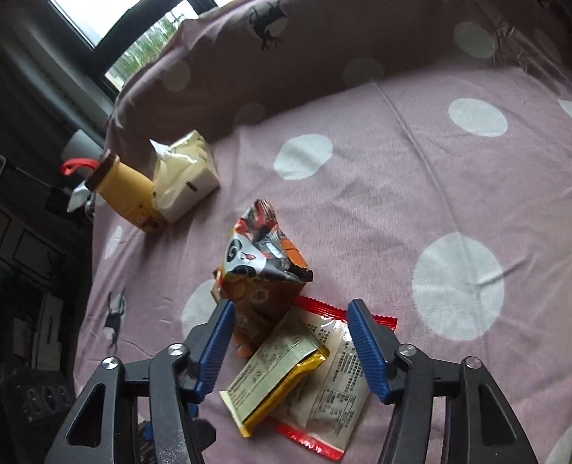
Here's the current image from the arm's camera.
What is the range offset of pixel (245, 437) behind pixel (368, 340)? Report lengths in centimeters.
About 3.9 centimetres

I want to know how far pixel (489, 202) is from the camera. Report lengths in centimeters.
About 12.8 centimetres

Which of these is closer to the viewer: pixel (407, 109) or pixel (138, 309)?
Pixel (407, 109)

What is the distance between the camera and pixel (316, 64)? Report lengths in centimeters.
About 30.3 centimetres

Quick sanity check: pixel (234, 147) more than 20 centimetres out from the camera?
Yes

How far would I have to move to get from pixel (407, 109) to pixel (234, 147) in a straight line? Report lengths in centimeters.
About 23.0 centimetres

